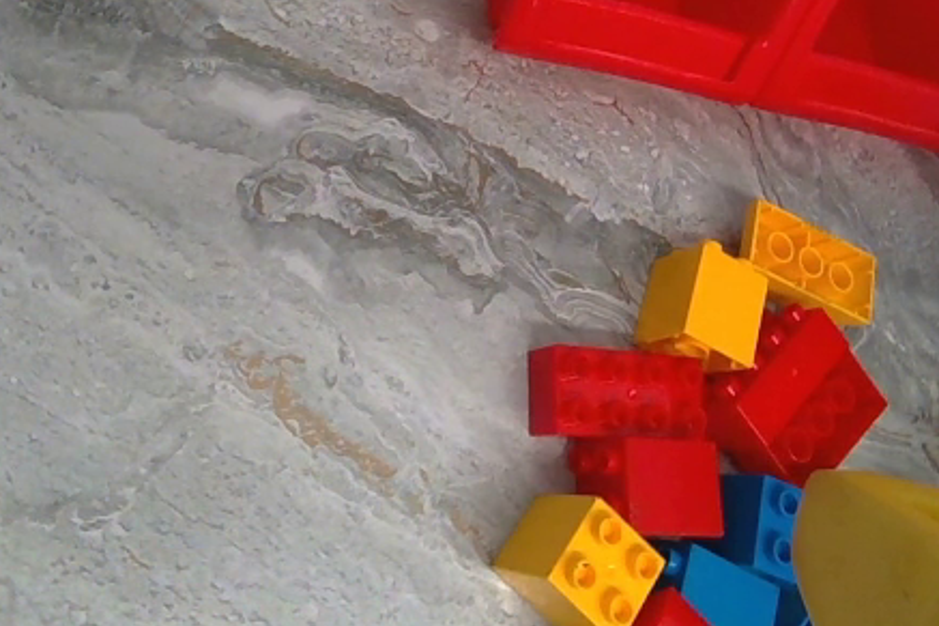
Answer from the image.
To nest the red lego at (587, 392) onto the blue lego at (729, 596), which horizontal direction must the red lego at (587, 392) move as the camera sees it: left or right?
right
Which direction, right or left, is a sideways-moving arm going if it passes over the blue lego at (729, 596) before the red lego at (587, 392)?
left
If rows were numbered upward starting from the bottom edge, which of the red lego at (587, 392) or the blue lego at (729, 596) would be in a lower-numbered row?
the blue lego
